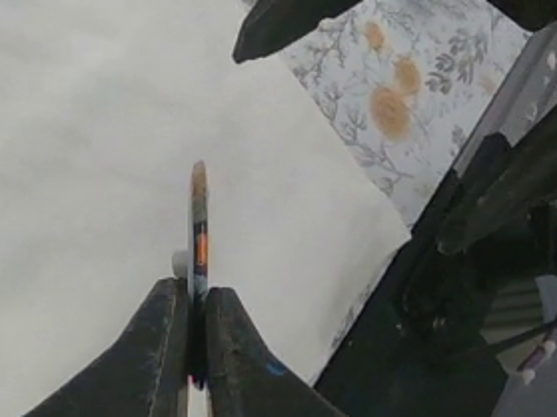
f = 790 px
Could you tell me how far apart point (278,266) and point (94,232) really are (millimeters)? ~115 mm
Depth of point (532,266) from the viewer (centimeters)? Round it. Around 53 cm.
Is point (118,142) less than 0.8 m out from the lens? Yes.
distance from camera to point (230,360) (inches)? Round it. Estimated at 4 in.
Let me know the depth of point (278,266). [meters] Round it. I'd say 0.44 m.
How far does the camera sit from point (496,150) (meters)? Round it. The camera is 0.62 m from point (496,150).
